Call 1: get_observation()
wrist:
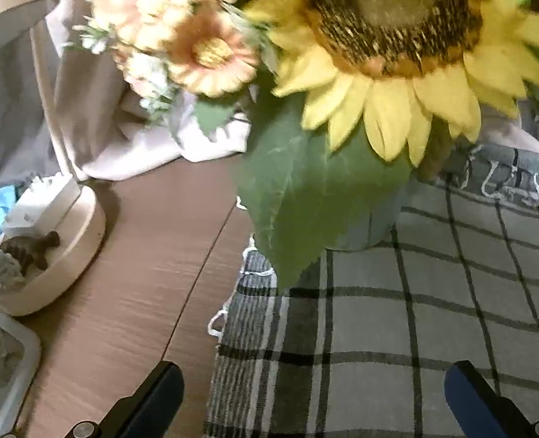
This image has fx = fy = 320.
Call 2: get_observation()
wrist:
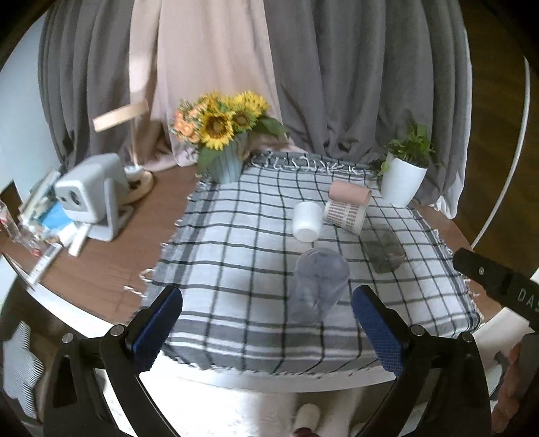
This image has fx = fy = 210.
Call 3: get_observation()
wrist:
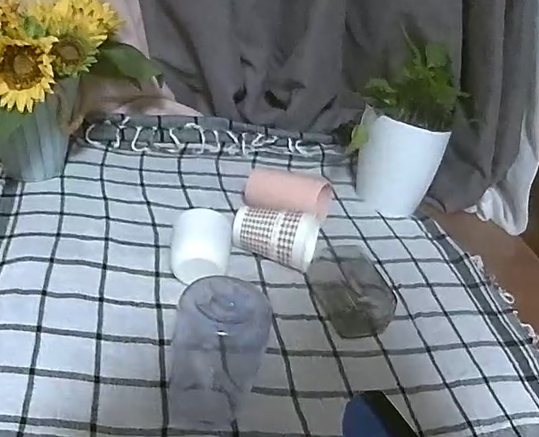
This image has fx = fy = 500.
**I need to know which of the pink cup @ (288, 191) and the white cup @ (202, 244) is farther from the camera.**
The pink cup

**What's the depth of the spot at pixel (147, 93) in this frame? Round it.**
~82 centimetres

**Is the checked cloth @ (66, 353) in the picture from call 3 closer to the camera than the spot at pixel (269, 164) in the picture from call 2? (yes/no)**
Yes

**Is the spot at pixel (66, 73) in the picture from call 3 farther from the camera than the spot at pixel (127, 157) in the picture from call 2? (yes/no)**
No

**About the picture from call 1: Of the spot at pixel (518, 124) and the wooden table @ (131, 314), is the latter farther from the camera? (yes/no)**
No

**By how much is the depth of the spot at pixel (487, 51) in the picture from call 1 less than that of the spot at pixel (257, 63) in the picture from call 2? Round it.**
40 centimetres

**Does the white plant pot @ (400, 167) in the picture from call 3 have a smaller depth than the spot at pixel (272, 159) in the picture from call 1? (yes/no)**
No

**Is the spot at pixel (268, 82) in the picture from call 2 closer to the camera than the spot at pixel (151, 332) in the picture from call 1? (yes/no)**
No

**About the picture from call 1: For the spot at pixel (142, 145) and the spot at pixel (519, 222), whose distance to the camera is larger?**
The spot at pixel (142, 145)

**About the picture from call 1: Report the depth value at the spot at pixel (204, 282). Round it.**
~25 centimetres

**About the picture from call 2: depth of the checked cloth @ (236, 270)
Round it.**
~37 centimetres

